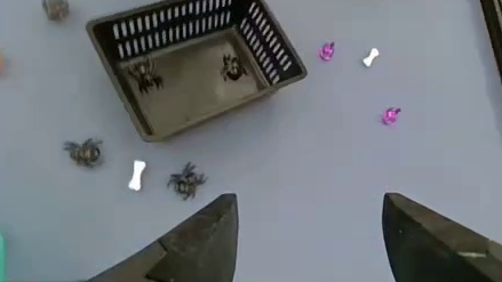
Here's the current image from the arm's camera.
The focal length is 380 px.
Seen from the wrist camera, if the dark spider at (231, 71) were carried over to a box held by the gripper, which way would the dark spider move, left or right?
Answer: Right.
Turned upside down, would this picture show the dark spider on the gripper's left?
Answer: No.
